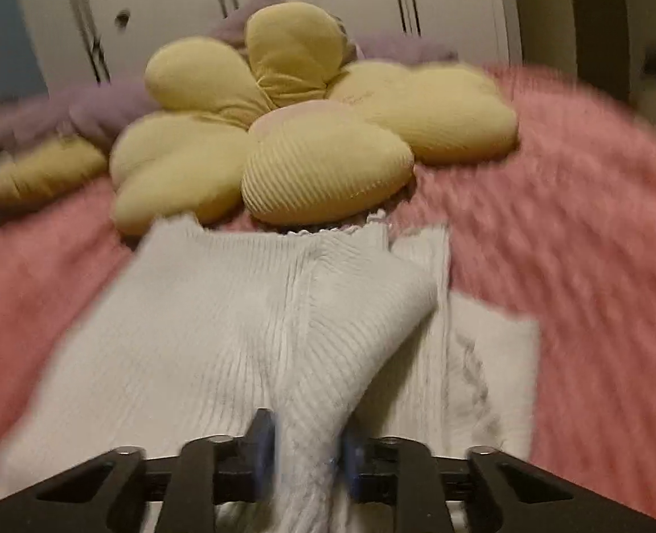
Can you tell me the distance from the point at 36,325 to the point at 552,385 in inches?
16.04

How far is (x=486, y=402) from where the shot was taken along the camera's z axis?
0.505ft

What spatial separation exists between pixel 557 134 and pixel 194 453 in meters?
0.492

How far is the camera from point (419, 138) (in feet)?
1.236

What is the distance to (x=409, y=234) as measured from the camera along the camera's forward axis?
287 mm

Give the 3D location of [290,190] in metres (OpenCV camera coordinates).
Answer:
(-0.030, -0.062, 0.338)

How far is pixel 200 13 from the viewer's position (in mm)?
1753

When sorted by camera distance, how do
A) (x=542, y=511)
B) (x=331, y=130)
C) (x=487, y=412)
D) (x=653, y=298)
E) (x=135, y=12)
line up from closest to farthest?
(x=542, y=511)
(x=487, y=412)
(x=653, y=298)
(x=331, y=130)
(x=135, y=12)

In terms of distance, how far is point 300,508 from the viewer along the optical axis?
0.342ft

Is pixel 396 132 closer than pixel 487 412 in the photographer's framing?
No

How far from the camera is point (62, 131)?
2.371 ft

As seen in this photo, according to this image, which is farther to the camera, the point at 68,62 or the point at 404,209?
the point at 68,62

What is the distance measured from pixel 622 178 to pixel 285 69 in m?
0.463

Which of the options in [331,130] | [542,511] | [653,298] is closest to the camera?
[542,511]

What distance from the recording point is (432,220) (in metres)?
0.306

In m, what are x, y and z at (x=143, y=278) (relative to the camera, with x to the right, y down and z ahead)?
(-0.107, 0.005, 0.230)

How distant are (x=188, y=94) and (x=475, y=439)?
564 mm

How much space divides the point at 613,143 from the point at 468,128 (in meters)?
0.181

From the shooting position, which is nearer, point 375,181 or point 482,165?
point 375,181

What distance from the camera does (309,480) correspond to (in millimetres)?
109

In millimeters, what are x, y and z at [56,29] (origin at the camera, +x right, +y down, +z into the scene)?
(-1485, -1418, 1771)

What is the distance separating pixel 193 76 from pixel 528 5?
349.7 centimetres

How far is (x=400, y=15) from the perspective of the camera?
168.9 centimetres
